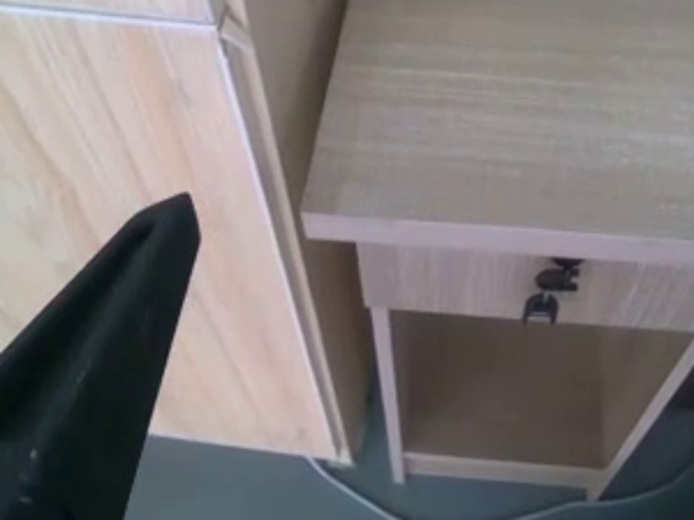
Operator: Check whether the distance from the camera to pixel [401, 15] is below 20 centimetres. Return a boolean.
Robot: False
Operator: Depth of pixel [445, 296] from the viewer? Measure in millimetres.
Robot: ~573 millimetres.
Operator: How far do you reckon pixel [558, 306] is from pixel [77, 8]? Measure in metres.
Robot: ~0.374 metres.
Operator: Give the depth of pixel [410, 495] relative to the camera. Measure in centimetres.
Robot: ~108.7 centimetres.
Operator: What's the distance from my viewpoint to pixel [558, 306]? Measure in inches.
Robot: ~22.1 inches.
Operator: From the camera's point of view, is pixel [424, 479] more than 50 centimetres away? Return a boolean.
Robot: True
